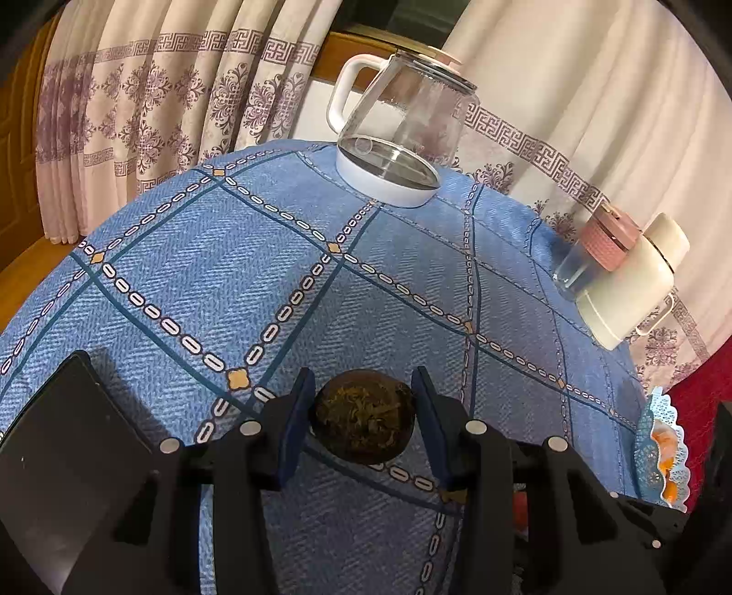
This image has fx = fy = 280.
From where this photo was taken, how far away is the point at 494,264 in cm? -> 32 centimetres
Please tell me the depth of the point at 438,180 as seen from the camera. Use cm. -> 37 centimetres
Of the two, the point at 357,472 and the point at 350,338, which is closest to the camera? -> The point at 357,472
